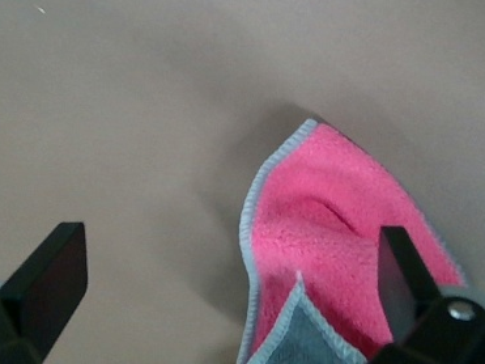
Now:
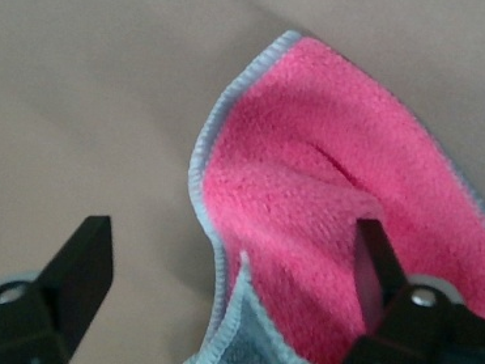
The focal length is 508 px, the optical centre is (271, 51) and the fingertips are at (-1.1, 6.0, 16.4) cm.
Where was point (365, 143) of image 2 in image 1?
[361, 201]
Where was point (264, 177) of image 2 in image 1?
[297, 229]
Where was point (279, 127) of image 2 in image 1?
[298, 190]
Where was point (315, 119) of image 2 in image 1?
[325, 184]
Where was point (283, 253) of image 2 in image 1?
[308, 285]
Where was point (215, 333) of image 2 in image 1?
[260, 341]
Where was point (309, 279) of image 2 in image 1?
[327, 304]
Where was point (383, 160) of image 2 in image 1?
[374, 214]
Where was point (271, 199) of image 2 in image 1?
[303, 245]
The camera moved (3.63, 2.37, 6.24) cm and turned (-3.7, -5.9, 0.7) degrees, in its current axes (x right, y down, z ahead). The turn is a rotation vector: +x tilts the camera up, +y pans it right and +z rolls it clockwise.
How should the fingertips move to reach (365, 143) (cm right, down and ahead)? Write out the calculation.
In image 1: (361, 201)
Lens distortion: small
With the camera's turn undone = (361, 201) rotated by (3.7, 5.9, -0.7) degrees = (416, 168)
Parallax in x = 416 - 365 = 51 px
Pixels from centre = 416 - 271 = 145 px
Depth = (focal length × move right - pixels from centre × move ahead) / parallax = (508 × 3.63 - 145 × 6.24) / 51 = (1844.04 - 904.8) / 51 = 939.24 / 51 = 18.4 cm
Right of the camera = (x - centre x) × depth / focal length = (365 - 271) × 18.4 / 508 = 3.4 cm
Down from the camera = (y - centre y) × depth / focal length = (143 - 51) × 18.4 / 508 = 3.3 cm
Offset = (right, down, depth) - fingertips = (3.4, 3.3, 18.4) - (-1.1, 6.0, 16.4) = (4.5, -2.7, 2.0) cm
Between the fingers? no
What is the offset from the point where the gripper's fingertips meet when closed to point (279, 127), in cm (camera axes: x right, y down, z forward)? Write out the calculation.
In image 1: (298, 190)
Lens distortion: small
With the camera's turn undone = (298, 190) rotated by (3.7, 5.9, -0.7) degrees = (352, 156)
Parallax in x = 352 - 279 = 73 px
Pixels from centre = 352 - 271 = 81 px
Depth = (focal length × move right - pixels from centre × move ahead) / parallax = (508 × 3.63 - 81 × 6.24) / 73 = (1844.04 - 505.44) / 73 = 1338.6 / 73 = 18.3 cm
Right of the camera = (x - centre x) × depth / focal length = (279 - 271) × 18.3 / 508 = 0.3 cm
Down from the camera = (y - centre y) × depth / focal length = (127 - 51) × 18.3 / 508 = 2.7 cm
Offset = (right, down, depth) - fingertips = (0.3, 2.7, 18.3) - (-1.1, 6.0, 16.4) = (1.4, -3.3, 1.9) cm
Between the fingers? no
